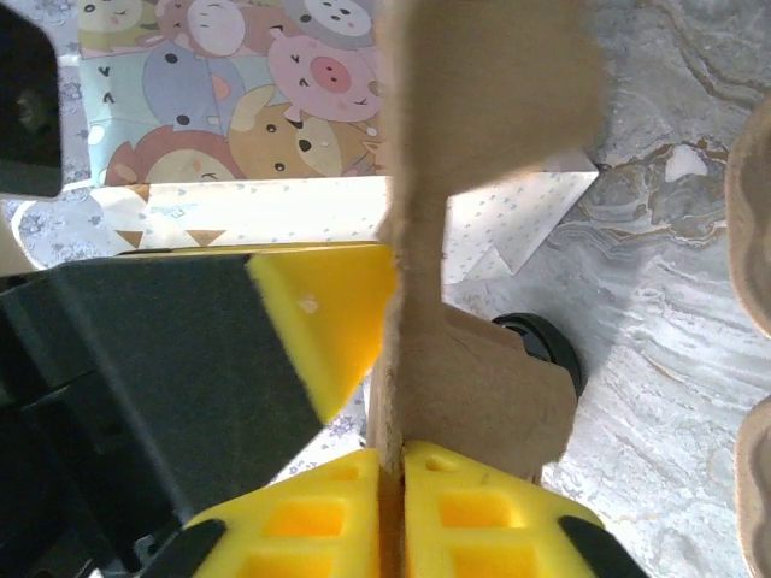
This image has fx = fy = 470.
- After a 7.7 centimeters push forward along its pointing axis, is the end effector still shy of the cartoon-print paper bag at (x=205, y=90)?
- yes
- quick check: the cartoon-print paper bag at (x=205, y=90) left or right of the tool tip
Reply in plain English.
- Going by the photo, left.
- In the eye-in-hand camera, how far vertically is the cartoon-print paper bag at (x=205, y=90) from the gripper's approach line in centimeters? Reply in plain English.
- Offset is 6.3 centimeters up.
